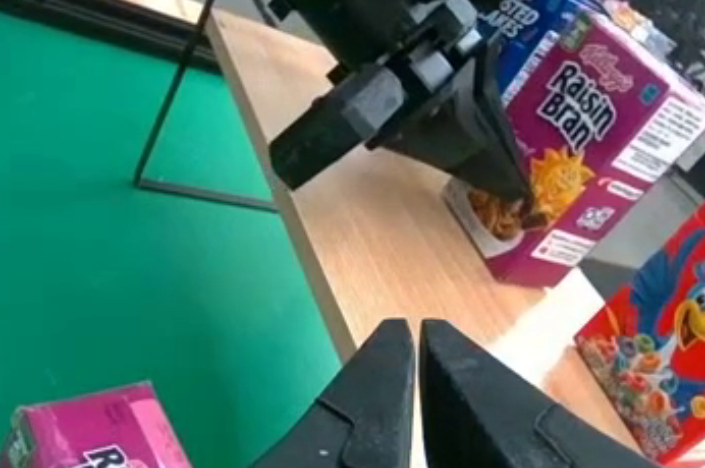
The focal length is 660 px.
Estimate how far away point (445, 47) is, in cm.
29.4
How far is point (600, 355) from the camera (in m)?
0.31
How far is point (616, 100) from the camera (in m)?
0.31
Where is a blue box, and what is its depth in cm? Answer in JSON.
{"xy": [534, 15], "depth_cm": 36.2}
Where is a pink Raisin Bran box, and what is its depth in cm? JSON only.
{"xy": [90, 442], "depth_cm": 18.7}
